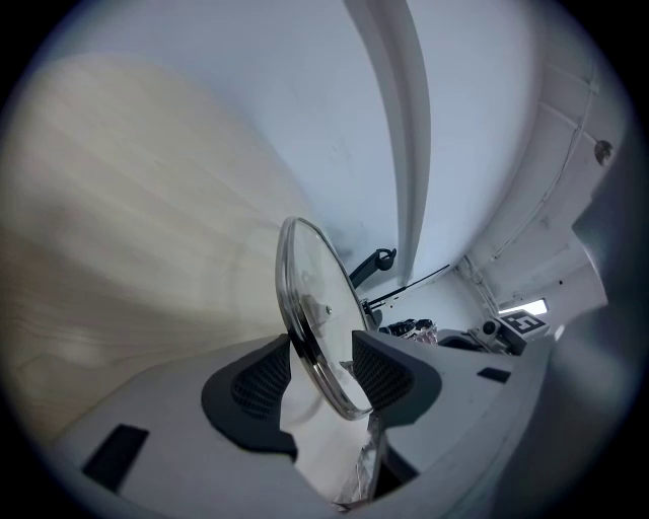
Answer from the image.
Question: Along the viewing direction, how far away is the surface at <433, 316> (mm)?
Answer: Roughly 3067 millimeters.

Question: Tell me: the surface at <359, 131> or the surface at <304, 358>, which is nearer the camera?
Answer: The surface at <304, 358>.

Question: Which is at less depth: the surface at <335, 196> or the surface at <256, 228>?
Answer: The surface at <256, 228>.

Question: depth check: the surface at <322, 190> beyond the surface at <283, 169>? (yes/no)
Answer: Yes.

